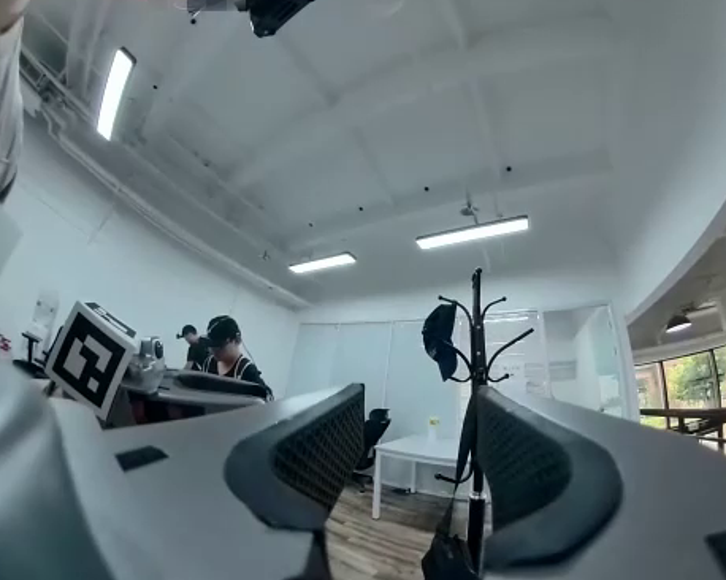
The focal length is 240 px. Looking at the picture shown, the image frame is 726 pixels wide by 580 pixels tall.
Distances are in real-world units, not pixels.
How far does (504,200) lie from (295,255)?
3.81 m

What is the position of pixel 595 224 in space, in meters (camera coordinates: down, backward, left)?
(-0.909, -2.257, -3.162)

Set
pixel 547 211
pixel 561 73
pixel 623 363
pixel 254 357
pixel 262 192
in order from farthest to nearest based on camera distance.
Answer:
pixel 254 357
pixel 262 192
pixel 547 211
pixel 623 363
pixel 561 73

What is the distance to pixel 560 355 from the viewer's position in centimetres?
252.6

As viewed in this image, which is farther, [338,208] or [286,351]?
[286,351]

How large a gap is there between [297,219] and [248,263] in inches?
48.05

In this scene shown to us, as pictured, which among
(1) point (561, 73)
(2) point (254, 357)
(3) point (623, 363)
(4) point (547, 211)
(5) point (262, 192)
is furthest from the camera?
(2) point (254, 357)

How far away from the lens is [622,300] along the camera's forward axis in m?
1.82

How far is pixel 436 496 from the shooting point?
7.571 feet

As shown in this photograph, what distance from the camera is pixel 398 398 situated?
3075 millimetres

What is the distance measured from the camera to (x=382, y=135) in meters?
2.33

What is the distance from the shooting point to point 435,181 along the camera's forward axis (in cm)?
270.5

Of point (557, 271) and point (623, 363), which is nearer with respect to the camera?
point (623, 363)

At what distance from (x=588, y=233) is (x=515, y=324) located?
5.613 feet

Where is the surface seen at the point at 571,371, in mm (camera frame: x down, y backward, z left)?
(1185, -2396, -2759)

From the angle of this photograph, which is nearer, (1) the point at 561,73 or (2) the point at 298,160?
(1) the point at 561,73

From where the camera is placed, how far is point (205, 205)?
11.663ft

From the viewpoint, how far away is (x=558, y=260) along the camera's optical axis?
2501 mm

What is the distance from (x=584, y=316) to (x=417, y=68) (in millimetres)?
3515

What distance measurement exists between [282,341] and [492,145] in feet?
15.38

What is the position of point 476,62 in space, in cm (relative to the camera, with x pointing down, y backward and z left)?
(-196.5, -138.8, -85.8)

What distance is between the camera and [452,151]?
2.28m

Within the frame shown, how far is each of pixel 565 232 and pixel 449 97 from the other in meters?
2.42
